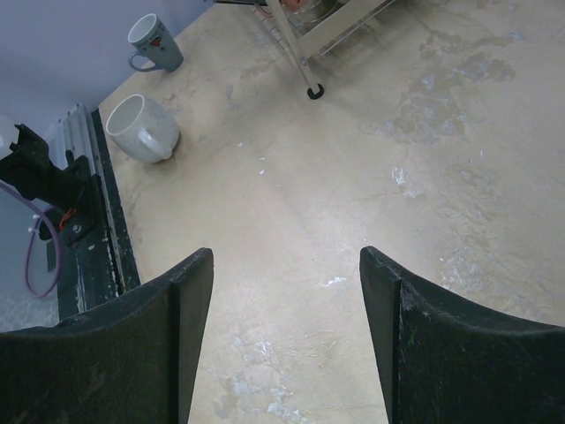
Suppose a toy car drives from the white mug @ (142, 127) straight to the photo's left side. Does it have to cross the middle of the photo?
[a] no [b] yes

a

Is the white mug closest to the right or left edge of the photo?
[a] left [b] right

a

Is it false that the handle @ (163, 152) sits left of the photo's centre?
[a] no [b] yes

a

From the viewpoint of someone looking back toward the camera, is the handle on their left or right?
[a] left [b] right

b

